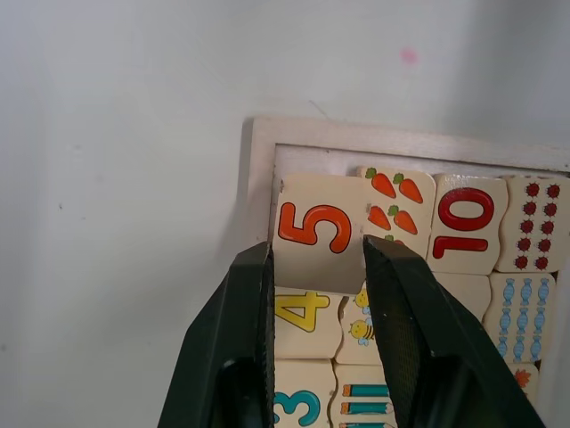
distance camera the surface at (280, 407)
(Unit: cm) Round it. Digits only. 13
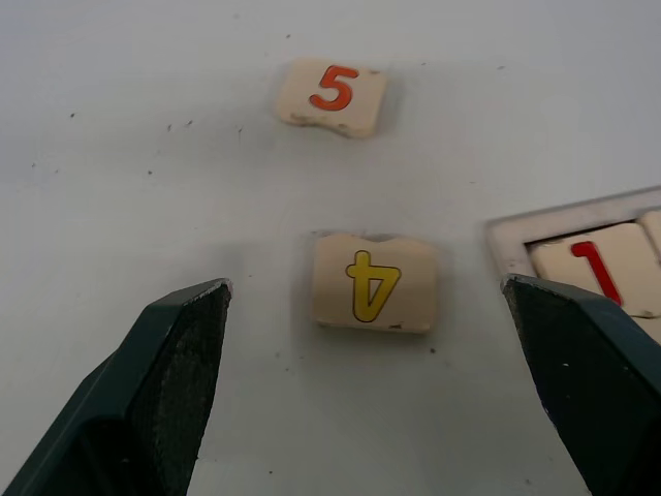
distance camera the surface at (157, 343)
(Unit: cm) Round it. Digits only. 7
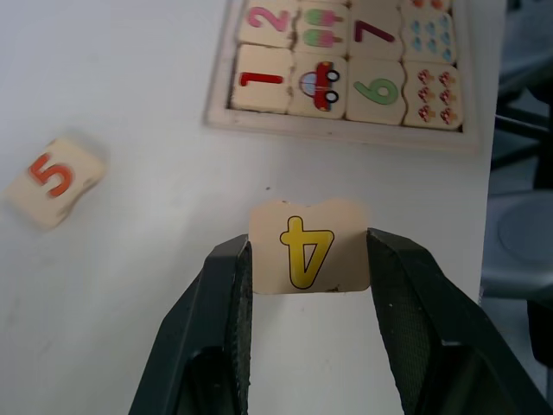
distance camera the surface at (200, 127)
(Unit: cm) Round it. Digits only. 16
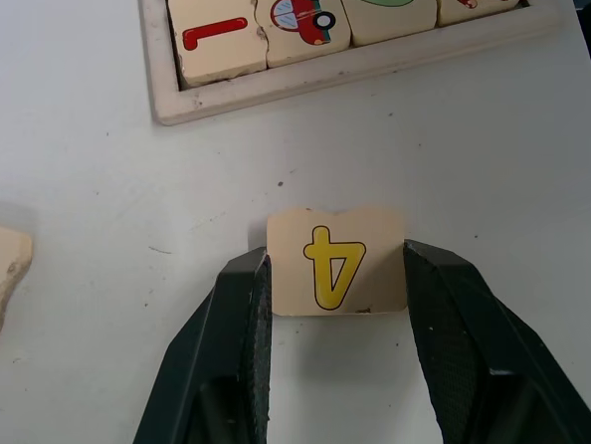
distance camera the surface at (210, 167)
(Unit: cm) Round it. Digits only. 12
